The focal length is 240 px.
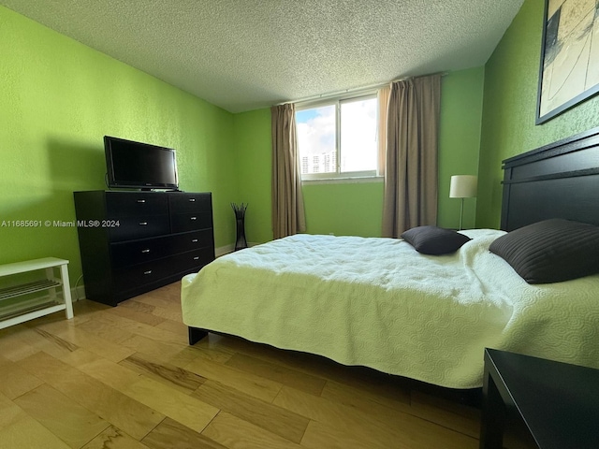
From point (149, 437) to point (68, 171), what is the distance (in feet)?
7.80

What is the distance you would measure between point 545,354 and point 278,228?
3.36 metres

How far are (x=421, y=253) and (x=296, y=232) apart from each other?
7.75 ft

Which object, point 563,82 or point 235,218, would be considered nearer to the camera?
point 563,82

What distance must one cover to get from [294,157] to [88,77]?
2449mm

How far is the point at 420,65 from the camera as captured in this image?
2.71 m

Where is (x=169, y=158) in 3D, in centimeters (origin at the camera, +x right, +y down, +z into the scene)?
(-153, -78, 278)

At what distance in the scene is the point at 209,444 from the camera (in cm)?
89

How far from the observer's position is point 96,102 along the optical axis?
235 centimetres

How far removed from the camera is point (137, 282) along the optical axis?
226cm

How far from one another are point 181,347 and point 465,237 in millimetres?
2017

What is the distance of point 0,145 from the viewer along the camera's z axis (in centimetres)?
179

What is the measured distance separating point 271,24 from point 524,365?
8.76 ft

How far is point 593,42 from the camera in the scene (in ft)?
3.78

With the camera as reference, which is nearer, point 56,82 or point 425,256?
point 425,256

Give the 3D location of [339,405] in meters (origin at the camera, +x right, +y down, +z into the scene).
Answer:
(0.18, 0.81, 1.06)

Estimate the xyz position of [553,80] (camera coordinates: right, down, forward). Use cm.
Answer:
(158, -89, 147)

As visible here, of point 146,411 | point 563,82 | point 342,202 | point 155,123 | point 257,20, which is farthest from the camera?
point 342,202

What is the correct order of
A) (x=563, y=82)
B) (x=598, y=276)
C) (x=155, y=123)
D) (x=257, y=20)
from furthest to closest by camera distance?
(x=155, y=123)
(x=257, y=20)
(x=563, y=82)
(x=598, y=276)

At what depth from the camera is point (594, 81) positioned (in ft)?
3.76

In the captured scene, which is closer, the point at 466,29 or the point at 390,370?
the point at 390,370

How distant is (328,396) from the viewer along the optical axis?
3.63 feet

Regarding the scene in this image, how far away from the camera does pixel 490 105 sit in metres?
2.56
